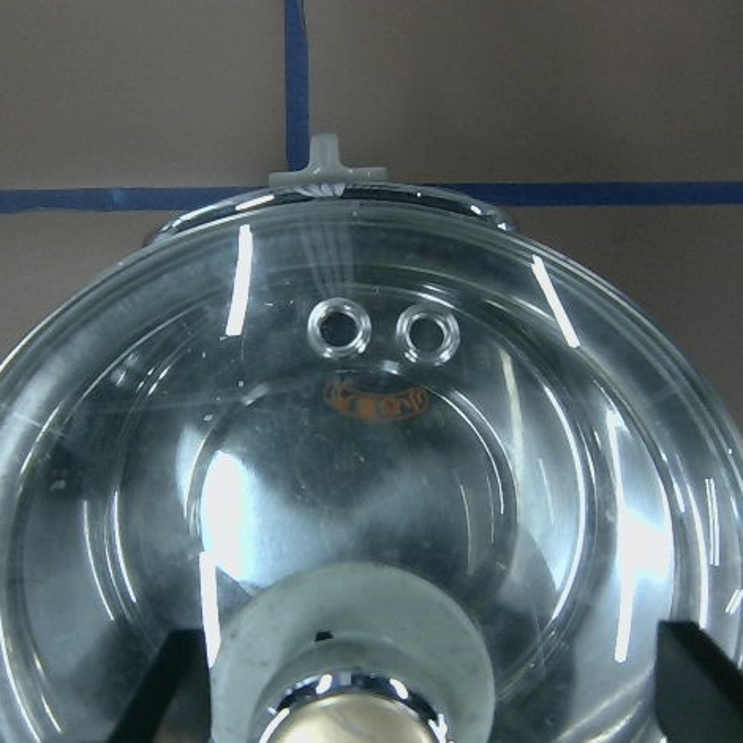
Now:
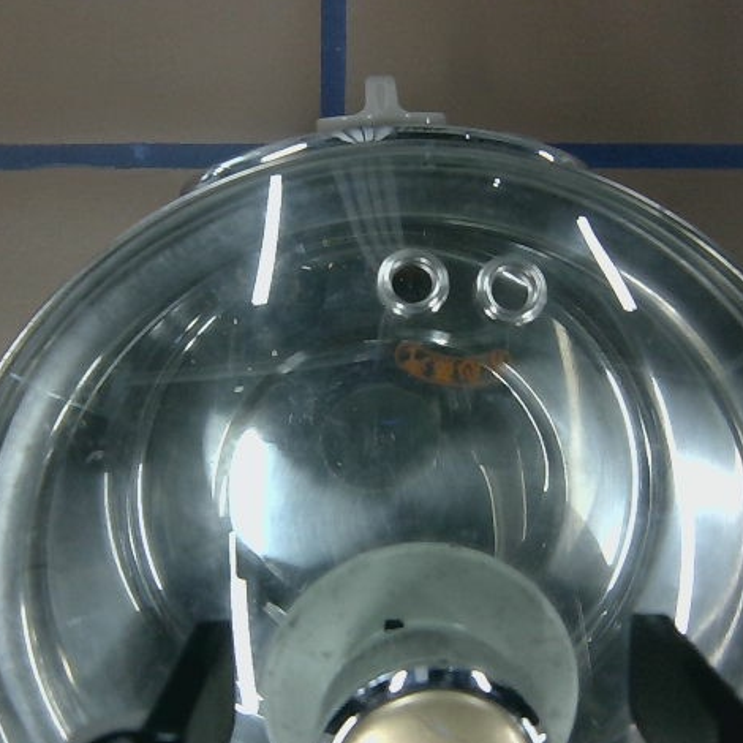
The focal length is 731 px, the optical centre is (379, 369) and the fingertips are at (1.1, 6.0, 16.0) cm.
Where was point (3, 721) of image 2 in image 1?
out of view
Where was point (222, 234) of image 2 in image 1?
[174, 284]
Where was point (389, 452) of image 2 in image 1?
[350, 476]
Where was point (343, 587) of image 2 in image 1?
[278, 602]
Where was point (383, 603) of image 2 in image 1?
[314, 616]
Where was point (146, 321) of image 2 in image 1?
[110, 361]
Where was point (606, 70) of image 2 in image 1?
[550, 115]
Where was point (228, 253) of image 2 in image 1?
[180, 301]
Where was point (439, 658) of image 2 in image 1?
[355, 665]
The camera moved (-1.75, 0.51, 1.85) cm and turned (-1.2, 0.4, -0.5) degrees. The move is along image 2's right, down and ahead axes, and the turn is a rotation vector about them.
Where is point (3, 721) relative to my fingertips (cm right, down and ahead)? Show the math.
In image 1: out of view, so can't triangulate
Estimated depth: about 17.9 cm
Right of the camera = (x - centre x) * depth / focal length = (3 - 379) * 17.9 / 731 = -9.2 cm
Down from the camera = (y - centre y) * depth / focal length = (721 - 369) * 17.9 / 731 = 8.6 cm
Offset = (right, down, depth) - fingertips = (-9.2, 8.6, 17.9) - (1.1, 6.0, 16.0) = (-10.3, 2.6, 1.9) cm
Would closing now pinch that exact spot? no
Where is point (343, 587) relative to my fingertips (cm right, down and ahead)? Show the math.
In image 1: (278, 602)
Lens distortion: small
With the camera's turn undone = (278, 602) rotated by (1.2, -0.4, 0.5) degrees = (272, 585)
Parallax in x = 272 - 343 = -71 px
Pixels from centre = 272 - 379 = -107 px
Depth = (focal length * move right - pixels from centre * move ahead) / parallax = (731 * (-1.75) - (-107) * 1.85) / (-71) = (-1279.25 - (-197.95)) / (-71) = -1081.3 / (-71) = 15.2 cm
Right of the camera = (x - centre x) * depth / focal length = (343 - 379) * 15.2 / 731 = -0.7 cm
Down from the camera = (y - centre y) * depth / focal length = (587 - 369) * 15.2 / 731 = 4.5 cm
Offset = (right, down, depth) - fingertips = (-0.7, 4.5, 15.2) - (1.1, 6.0, 16.0) = (-1.8, -1.5, -0.8) cm
Would closing now pinch that exact spot? maybe
